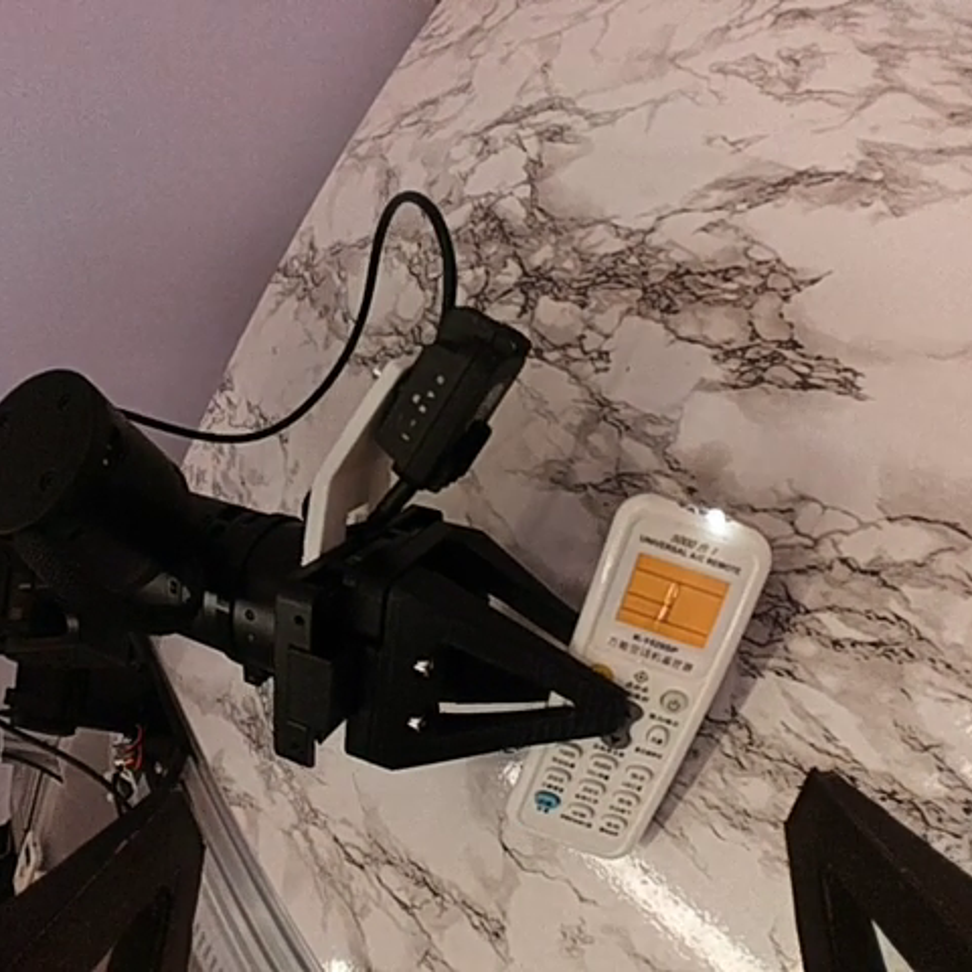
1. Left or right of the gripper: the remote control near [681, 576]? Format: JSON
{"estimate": "right"}
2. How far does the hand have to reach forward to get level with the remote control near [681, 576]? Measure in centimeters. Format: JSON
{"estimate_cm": 10.2}
